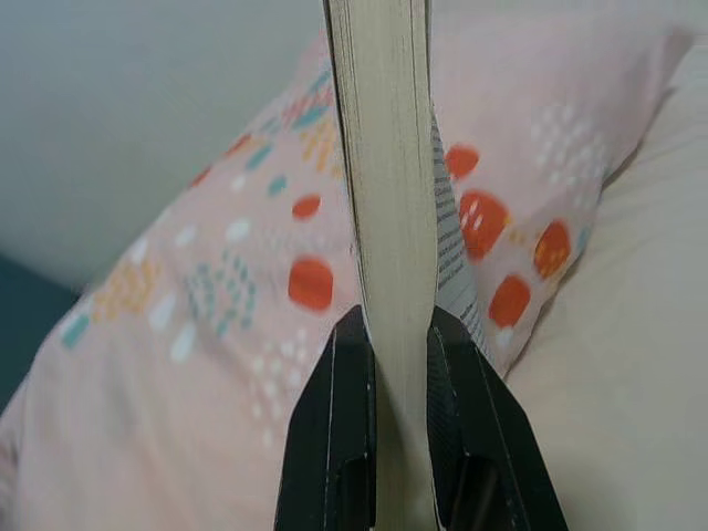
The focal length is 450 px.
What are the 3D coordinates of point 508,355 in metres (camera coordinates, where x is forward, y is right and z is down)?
(0.260, 0.089, 0.056)

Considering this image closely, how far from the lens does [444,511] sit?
0.076 meters

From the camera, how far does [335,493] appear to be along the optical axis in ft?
0.207

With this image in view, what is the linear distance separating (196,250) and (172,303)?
0.042 metres

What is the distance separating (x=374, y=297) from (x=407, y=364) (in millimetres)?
15

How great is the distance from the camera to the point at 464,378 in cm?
7.8

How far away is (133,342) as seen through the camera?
299 mm

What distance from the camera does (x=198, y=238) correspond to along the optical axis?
12.94 inches

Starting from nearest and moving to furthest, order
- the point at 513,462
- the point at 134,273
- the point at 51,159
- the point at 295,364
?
the point at 513,462, the point at 295,364, the point at 134,273, the point at 51,159

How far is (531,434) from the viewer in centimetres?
7.2

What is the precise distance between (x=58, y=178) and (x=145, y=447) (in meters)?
0.860

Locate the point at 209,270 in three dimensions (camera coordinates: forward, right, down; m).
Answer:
(0.303, -0.098, 0.007)

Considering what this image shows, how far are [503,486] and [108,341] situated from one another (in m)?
0.317

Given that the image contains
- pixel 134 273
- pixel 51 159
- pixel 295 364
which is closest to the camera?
pixel 295 364

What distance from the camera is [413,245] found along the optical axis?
0.293 ft

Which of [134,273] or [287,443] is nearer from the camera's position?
[287,443]

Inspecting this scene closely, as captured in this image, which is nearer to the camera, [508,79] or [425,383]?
[425,383]

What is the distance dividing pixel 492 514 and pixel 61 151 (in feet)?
3.428

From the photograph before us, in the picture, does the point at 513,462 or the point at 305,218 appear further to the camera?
the point at 305,218

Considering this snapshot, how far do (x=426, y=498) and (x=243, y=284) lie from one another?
0.685 feet

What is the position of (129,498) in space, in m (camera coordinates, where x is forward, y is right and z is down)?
(0.232, -0.117, 0.124)

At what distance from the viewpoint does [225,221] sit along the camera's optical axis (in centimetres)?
32.5

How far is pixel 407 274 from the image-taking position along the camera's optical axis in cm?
8.9
